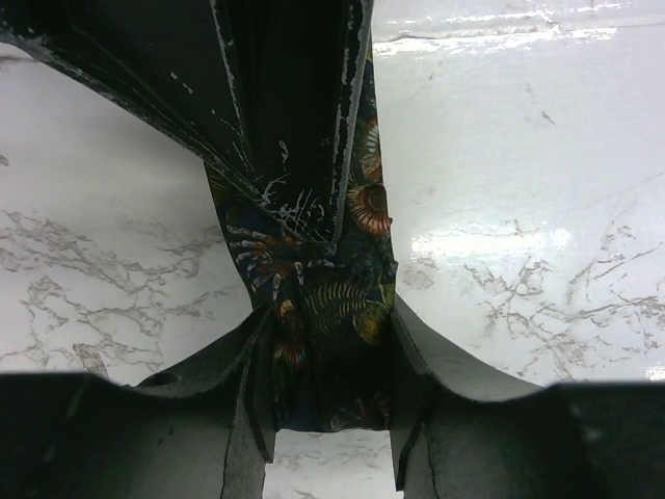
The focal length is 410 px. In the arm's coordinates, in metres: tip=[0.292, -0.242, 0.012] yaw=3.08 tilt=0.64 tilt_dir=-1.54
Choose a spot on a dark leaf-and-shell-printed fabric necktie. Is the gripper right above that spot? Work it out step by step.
Dark leaf-and-shell-printed fabric necktie: at (328, 293)
Going straight down, the gripper lands at: (334, 302)
Gap right in the image ≈ 0.000 m
Gap up in the image ≈ 0.012 m
Image right, in the arm's axes = (cos(yaw), sin(yaw)) = (cos(3.08), sin(3.08)) = (-0.998, 0.062)
Image up, in the arm's axes = (-sin(yaw), cos(yaw)) = (-0.062, -0.998)
Move = gap right × image right + gap up × image up = 0.000 × (-0.998, 0.062) + 0.012 × (-0.062, -0.998) = (-0.001, -0.012) m
New position = tip + move = (0.292, -0.242) + (-0.001, -0.012) = (0.291, -0.254) m
Length of the move = √((-0.001)² + (-0.012)²) = 0.012 m
Lined up (within 0.02 m)? 0.012 < 0.02, so yes
